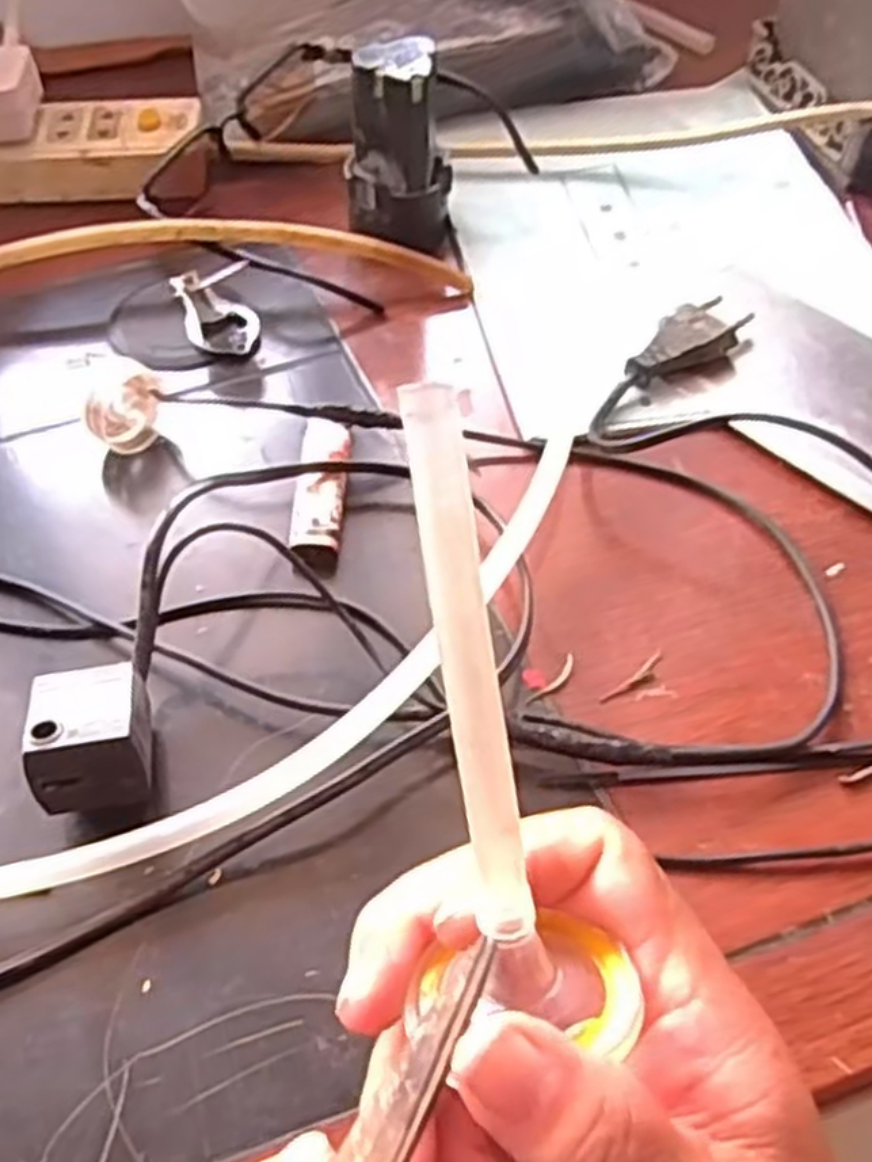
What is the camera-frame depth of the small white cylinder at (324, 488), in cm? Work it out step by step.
Edges: (329, 421), (311, 567)
Actual span across the view ≈ 5.9 cm
Span in the image = √((329 − 311)² + (567 − 421)²) = 147 px
Focal length ≈ 1010 px
Depth = focal length × actual span ÷ span in the image = 1010 × 5.9 ÷ 147 = 40.5 cm
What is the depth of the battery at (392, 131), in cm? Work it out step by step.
Edges: (399, 37), (399, 245)
Actual span across the view ≈ 9.7 cm
Span in the image = 245 − 37 = 208 px
Depth = focal length × actual span ÷ span in the image = 1010 × 9.7 ÷ 208 = 47.1 cm
